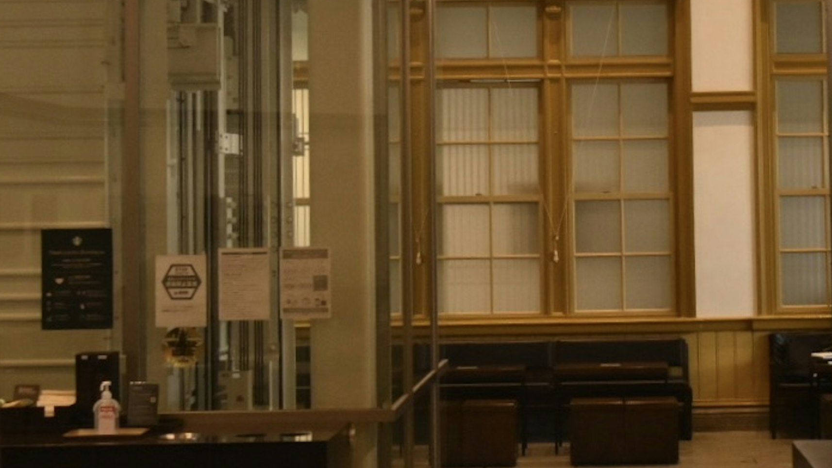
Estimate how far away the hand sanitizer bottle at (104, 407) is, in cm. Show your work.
Opposite edges: (107, 380), (104, 434)
Real span ≈ 22.5 cm
Span in pixels = √((107 − 104)² + (434 − 380)²) = 54 px
Focal length ≈ 1660 px
Distance from the camera = focal length × real span ÷ span in pixels = 1660 × 22.5 ÷ 54 = 691.7 cm
